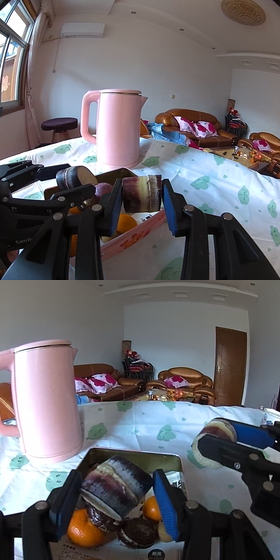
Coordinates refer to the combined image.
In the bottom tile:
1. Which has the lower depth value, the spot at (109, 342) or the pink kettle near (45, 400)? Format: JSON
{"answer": "pink kettle near (45, 400)"}
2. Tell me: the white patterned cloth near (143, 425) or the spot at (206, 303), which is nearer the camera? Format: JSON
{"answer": "white patterned cloth near (143, 425)"}
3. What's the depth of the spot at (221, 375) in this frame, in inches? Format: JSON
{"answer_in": 152.6}
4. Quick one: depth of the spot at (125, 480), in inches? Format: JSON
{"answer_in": 3.8}
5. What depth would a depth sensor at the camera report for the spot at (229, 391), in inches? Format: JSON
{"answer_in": 153.7}
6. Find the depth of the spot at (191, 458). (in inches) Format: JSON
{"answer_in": 12.9}
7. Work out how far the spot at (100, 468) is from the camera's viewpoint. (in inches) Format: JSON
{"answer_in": 4.1}
